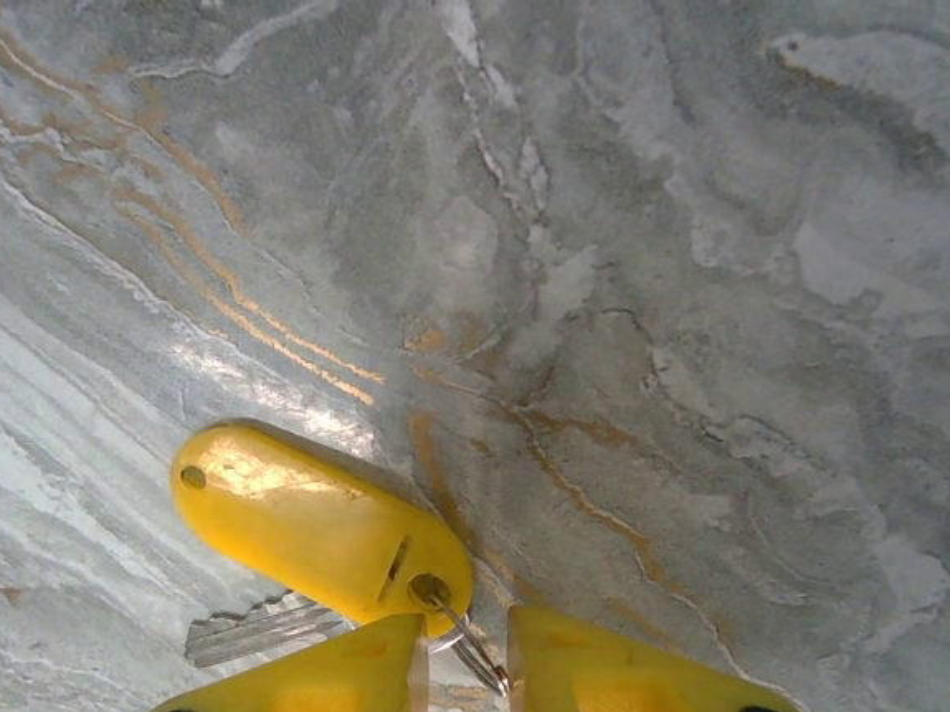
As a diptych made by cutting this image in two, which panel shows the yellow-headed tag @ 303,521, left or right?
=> left
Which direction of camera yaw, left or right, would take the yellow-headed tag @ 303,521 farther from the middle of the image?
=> right
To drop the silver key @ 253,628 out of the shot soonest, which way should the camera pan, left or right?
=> right
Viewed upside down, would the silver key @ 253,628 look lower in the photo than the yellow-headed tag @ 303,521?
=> no
